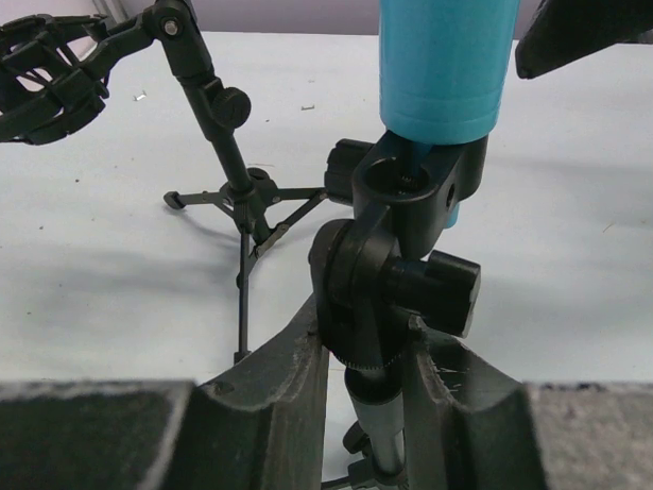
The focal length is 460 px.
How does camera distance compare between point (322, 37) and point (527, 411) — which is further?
point (322, 37)

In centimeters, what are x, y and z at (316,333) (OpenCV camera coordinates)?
(-0.2, 2.1, 10.8)

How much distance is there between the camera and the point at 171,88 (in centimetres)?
55.5

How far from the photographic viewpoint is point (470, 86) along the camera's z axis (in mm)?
101

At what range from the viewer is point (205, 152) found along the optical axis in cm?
47.1

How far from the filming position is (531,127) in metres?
0.426

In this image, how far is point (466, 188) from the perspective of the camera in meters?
0.120

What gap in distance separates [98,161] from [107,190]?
2.01 inches

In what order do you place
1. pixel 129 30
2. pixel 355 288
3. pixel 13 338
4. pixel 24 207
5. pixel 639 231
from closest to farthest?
1. pixel 355 288
2. pixel 129 30
3. pixel 639 231
4. pixel 13 338
5. pixel 24 207

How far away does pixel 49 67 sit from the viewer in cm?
23.1

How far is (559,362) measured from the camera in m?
0.284

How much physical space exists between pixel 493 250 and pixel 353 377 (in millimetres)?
252

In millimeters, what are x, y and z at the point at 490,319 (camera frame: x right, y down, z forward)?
(115, 52, 311)

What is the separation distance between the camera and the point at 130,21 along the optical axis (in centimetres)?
23.7

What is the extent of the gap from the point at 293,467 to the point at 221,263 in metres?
0.322

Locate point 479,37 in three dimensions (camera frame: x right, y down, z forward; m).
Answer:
(0.033, -0.044, 0.094)

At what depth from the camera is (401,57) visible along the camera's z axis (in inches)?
4.07

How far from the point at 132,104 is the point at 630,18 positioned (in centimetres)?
51.0

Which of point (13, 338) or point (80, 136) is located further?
point (80, 136)

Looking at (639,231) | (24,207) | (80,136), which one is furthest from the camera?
(80,136)

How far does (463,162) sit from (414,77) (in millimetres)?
25

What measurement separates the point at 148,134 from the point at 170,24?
0.983 ft

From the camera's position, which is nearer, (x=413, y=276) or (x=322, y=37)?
(x=413, y=276)
